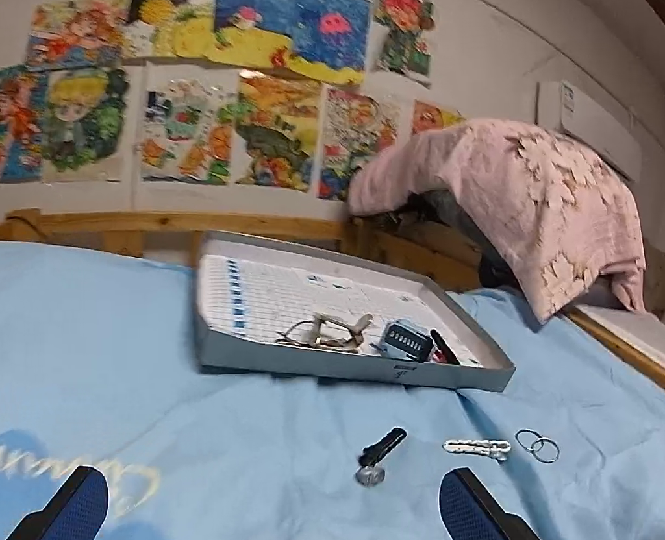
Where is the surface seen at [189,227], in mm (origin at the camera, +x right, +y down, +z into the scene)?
(-402, -133, 1101)

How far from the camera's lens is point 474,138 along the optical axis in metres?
0.761

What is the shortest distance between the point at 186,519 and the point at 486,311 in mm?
526

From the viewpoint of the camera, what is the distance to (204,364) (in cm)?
30.6

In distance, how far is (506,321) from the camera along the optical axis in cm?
56.5

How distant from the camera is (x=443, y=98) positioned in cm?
135.3

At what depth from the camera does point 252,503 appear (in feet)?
0.680

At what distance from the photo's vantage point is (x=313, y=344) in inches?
14.89

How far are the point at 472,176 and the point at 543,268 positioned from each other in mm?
256

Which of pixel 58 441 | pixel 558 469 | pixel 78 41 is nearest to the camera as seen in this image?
pixel 58 441

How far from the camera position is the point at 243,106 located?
3.676ft

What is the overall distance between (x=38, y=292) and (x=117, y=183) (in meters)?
0.896

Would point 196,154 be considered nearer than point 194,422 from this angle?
No

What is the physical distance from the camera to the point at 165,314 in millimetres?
349

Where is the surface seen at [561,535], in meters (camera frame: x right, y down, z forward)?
(0.167, 0.165, 0.196)

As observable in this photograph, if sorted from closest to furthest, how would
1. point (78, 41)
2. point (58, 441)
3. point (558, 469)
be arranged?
point (58, 441) → point (558, 469) → point (78, 41)

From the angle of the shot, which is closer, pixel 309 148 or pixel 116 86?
pixel 116 86

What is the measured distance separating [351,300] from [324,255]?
91 millimetres

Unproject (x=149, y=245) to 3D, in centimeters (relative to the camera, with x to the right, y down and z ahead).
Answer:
(-52.7, -8.8, 108.8)

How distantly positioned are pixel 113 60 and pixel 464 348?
1162mm

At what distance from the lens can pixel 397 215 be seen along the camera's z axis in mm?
1071

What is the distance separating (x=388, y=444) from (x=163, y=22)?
123.7 cm

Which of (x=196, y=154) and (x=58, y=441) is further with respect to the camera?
(x=196, y=154)
